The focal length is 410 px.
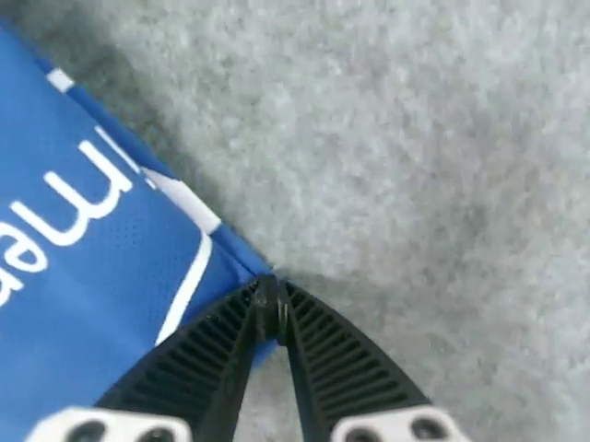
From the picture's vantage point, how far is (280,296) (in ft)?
0.389

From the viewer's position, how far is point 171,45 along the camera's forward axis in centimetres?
11.1

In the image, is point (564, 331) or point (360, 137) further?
point (564, 331)

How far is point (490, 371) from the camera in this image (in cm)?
14.9

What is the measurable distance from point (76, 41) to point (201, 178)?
0.046m

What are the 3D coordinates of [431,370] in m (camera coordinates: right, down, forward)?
(0.044, 0.051, 0.144)

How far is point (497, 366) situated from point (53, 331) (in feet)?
0.462

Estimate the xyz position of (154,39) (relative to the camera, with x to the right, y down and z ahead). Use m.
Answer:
(-0.039, -0.048, 0.110)

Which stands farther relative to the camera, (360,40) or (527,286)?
(527,286)

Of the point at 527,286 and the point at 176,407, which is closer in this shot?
the point at 176,407

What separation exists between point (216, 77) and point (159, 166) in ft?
0.095

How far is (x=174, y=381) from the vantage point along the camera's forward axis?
0.086 metres

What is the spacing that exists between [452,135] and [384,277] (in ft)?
0.163

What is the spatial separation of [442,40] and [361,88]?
2.9 cm

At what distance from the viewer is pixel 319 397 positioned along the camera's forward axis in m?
0.084

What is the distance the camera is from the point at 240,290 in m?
0.115

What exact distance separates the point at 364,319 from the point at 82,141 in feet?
0.313

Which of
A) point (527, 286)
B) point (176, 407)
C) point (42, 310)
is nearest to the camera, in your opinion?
point (176, 407)

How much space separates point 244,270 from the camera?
0.123 metres

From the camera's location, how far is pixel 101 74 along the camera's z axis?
0.108 meters

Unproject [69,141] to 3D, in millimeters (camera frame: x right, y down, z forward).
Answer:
(-54, -18, 96)

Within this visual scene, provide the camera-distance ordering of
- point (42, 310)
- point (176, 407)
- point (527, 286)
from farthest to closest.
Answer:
point (527, 286) → point (42, 310) → point (176, 407)

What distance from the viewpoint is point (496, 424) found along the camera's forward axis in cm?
15.3
